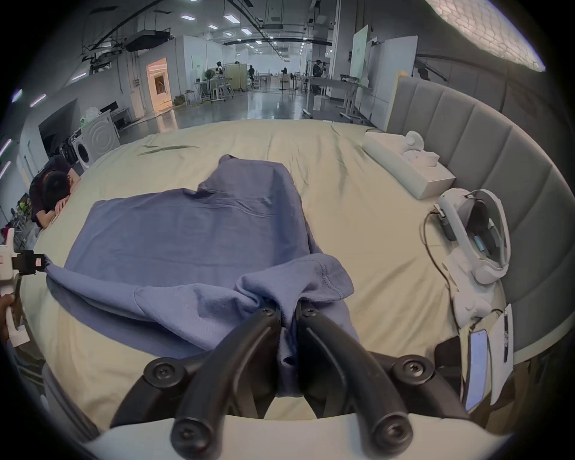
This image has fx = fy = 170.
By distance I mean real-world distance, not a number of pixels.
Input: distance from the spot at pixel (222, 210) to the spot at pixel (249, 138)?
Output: 37.2 cm
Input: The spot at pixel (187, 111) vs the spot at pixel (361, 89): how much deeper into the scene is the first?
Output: 72.0 cm
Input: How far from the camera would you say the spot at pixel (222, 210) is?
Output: 30.4 cm
